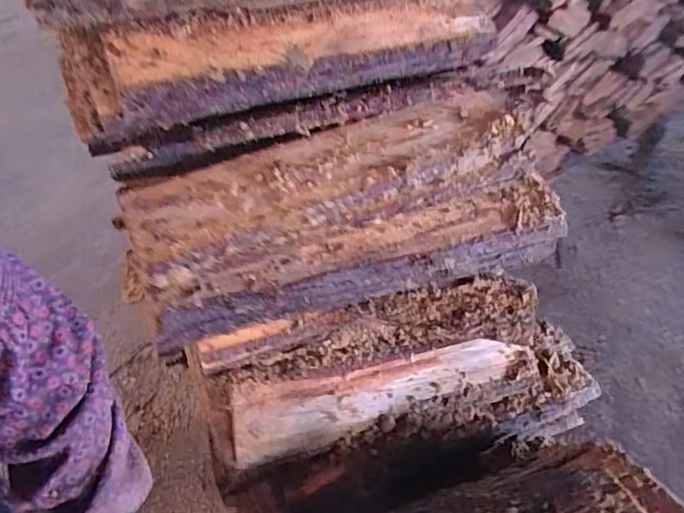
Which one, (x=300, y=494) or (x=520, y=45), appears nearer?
(x=300, y=494)

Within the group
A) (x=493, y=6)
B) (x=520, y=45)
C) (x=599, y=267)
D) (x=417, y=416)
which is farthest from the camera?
(x=599, y=267)

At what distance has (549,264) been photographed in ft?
5.57

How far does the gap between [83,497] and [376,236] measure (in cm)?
39.7

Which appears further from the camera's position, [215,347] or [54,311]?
[215,347]

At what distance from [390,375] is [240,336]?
8.84 inches

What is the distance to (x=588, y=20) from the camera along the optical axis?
53.57 inches

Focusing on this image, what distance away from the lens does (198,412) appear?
1.32 m

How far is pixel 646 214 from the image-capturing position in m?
1.95

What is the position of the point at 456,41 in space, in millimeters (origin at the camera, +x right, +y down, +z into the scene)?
(150, -282, 668)

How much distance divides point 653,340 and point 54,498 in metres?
1.63

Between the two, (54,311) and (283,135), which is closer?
(54,311)

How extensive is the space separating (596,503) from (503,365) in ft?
0.79

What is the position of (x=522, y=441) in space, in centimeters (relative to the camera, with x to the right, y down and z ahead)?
(28.2, 28.9, 80.3)

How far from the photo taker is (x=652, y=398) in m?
1.38

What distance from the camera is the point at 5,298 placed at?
323mm

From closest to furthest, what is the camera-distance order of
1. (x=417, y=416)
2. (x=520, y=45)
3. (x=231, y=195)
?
(x=231, y=195) < (x=417, y=416) < (x=520, y=45)

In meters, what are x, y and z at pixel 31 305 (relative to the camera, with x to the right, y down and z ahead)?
(-0.216, 0.034, 0.343)

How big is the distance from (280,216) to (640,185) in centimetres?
197.0

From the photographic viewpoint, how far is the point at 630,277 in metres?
1.73

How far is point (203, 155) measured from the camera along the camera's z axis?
580 millimetres

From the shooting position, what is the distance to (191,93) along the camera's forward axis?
1.766ft

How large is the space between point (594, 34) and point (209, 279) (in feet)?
4.55
